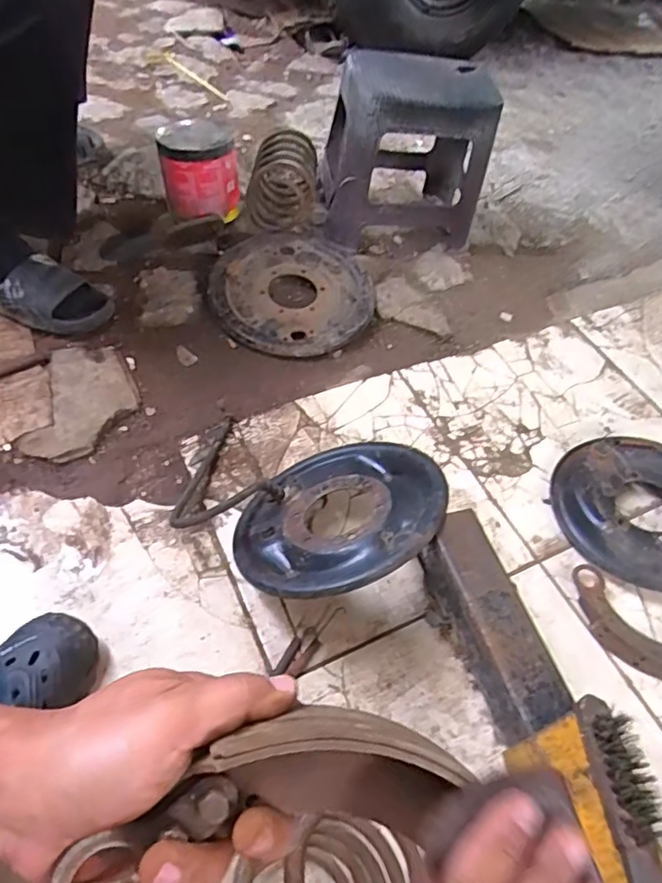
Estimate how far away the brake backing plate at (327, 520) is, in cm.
73.1
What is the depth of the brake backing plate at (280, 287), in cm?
110.4
